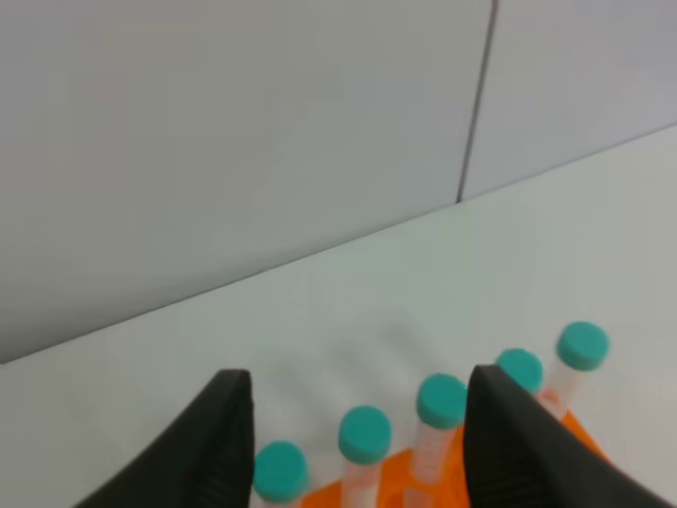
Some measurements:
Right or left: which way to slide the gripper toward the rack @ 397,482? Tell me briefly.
The rack @ 397,482 is positioned to the gripper's right.

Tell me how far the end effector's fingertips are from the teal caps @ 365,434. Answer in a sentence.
Measured from the fingertips, the teal caps @ 365,434 is 12.3 centimetres away.

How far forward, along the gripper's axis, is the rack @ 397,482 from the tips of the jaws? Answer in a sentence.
Moving straight along its axis, the tool tip reaches the level of the rack @ 397,482 after 13.3 centimetres.

